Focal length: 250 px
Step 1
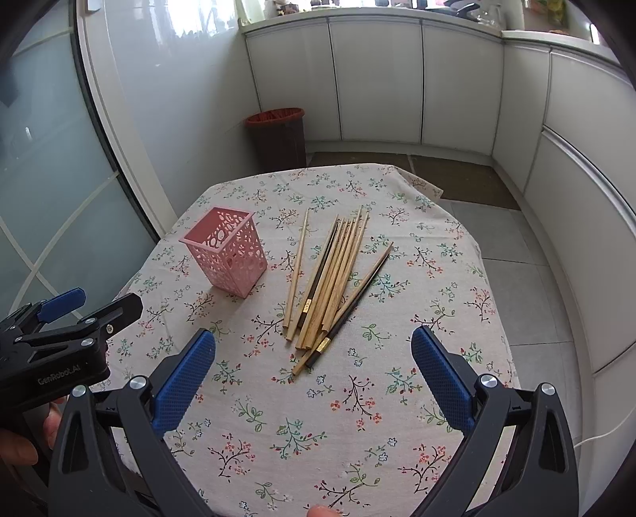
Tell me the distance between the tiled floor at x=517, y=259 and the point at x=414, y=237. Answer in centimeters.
About 57.1 cm.
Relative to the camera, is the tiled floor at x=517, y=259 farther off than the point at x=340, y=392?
Yes.
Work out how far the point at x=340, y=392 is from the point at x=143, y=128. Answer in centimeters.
My estimate is 74.2 cm.
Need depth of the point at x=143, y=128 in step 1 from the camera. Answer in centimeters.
47.0 cm, roughly.
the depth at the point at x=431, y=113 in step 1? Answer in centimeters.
Close to 88.7 cm.
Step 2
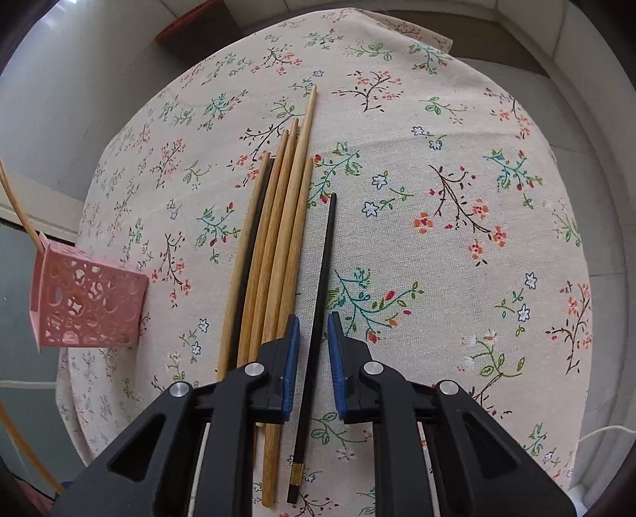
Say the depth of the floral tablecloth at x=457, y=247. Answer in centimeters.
Around 11.1 cm.
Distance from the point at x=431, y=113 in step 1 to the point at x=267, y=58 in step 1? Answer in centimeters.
It's about 81.3 cm.
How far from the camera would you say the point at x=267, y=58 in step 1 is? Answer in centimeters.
83.7 cm or so.
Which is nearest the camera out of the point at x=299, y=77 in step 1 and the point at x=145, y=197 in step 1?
Pretty sure it's the point at x=145, y=197 in step 1.
